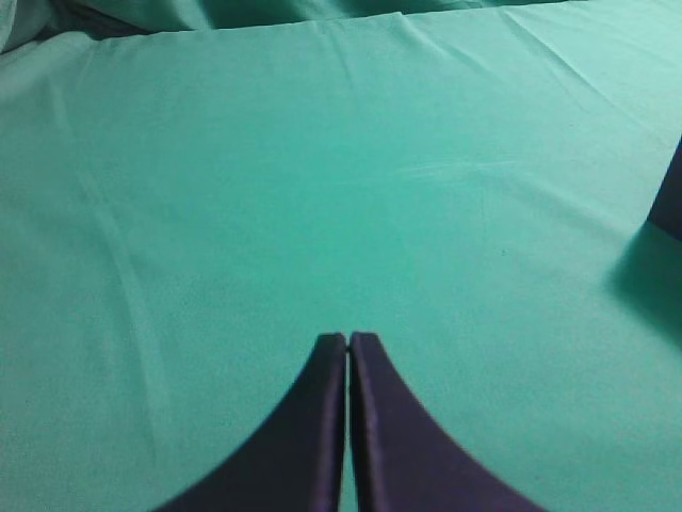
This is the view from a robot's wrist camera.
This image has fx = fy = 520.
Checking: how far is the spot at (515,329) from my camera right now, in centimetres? Maybe 28.3 centimetres.
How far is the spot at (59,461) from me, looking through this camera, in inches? The spot at (59,461) sits about 9.6 inches away.
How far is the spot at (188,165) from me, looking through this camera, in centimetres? Approximately 41.0 centimetres.
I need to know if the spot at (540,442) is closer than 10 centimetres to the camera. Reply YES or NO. NO
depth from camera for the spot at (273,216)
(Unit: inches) Roughly 14.2 inches from the viewpoint.
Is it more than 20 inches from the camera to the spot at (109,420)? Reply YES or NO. NO
